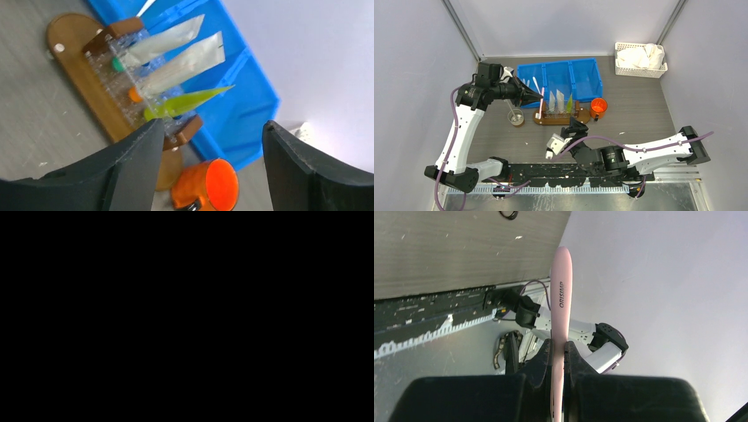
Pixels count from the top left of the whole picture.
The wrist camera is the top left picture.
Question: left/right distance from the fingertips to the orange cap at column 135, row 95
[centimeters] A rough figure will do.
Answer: left: 11

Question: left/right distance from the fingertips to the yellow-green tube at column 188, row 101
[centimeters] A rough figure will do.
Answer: left: 3

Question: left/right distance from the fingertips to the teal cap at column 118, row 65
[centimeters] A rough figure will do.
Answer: left: 13

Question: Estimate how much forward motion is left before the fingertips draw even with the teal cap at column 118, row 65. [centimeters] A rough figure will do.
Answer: 19

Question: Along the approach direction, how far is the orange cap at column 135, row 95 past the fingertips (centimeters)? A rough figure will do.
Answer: 17

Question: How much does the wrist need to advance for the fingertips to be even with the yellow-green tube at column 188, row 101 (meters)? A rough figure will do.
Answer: 0.15

